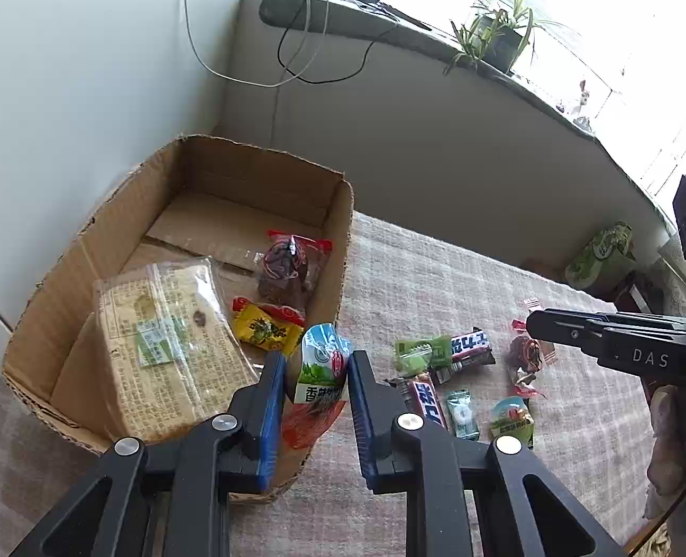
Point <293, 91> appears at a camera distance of 57.8 cm.
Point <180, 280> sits 18.3 cm from the camera.
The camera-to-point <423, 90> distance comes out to 57.1 cm.
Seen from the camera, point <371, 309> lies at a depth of 28.1 cm.
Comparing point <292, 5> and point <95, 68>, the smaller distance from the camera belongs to point <95, 68>.
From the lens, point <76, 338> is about 16.8 cm away.
